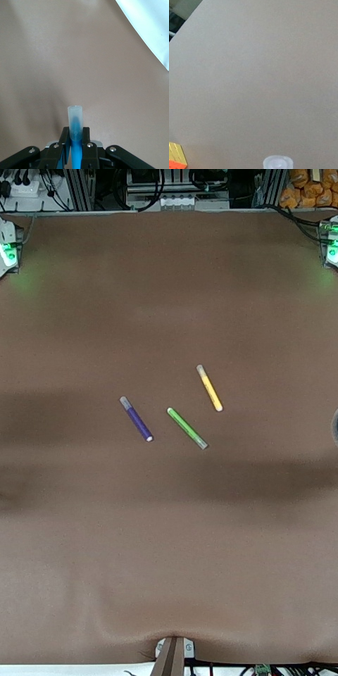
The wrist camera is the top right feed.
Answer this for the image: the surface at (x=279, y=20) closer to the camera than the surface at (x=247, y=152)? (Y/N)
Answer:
N
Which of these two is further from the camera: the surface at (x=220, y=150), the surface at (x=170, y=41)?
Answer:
surface at (x=170, y=41)
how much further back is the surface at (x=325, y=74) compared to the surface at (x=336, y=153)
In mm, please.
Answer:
67
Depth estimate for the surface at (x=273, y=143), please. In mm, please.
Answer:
432
